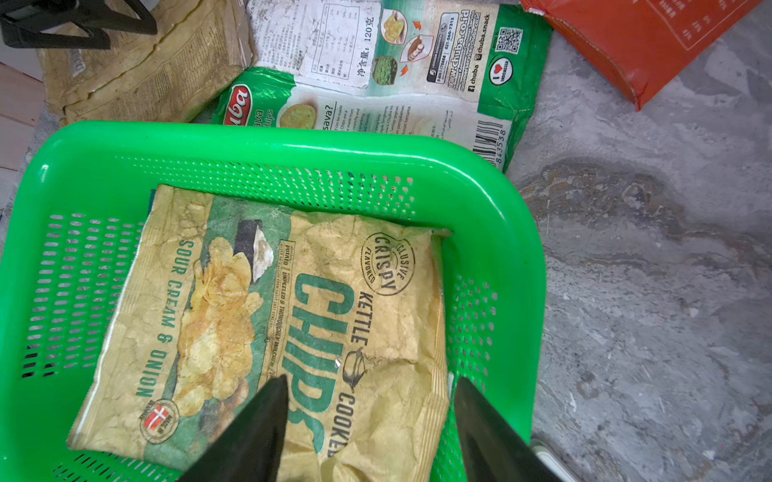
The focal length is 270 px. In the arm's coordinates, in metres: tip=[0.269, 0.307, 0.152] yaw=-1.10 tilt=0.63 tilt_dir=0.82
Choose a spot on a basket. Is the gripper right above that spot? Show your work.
Basket: at (408, 179)
Going straight down, the gripper lands at: (405, 333)
Error right in the picture: about 0.008 m
Error up in the picture: about 0.087 m
Picture right, in the arm's axes = (cos(yaw), sin(yaw)) = (cos(-1.10), sin(-1.10)) = (0.454, -0.891)
Picture up, in the arm's axes = (-sin(yaw), cos(yaw)) = (0.891, 0.454)
Move = error right * picture right + error up * picture up = 0.008 * (0.454, -0.891) + 0.087 * (0.891, 0.454) = (0.081, 0.032) m
Goal = tip + move = (0.269, 0.307) + (0.081, 0.032) = (0.350, 0.339) m
Distance to move = sqrt(0.081^2 + 0.032^2) = 0.087 m
Lined up (within 0.02 m)? 0.087 >= 0.02, so no
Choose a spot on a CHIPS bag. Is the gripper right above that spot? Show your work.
CHIPS bag: at (263, 292)
Going straight down, the gripper lands at: (405, 333)
Error right in the picture: about -0.115 m
Error up in the picture: about 0.023 m
Picture right, in the arm's axes = (cos(yaw), sin(yaw)) = (cos(-1.10), sin(-1.10)) = (0.454, -0.891)
Picture up, in the arm's axes = (-sin(yaw), cos(yaw)) = (0.891, 0.454)
Move = error right * picture right + error up * picture up = -0.115 * (0.454, -0.891) + 0.023 * (0.891, 0.454) = (-0.032, 0.113) m
Goal = tip + move = (0.269, 0.307) + (-0.032, 0.113) = (0.237, 0.420) m
Distance to move = sqrt((-0.032)^2 + 0.113^2) = 0.117 m
Lined up (within 0.02 m)? 0.117 >= 0.02, so no
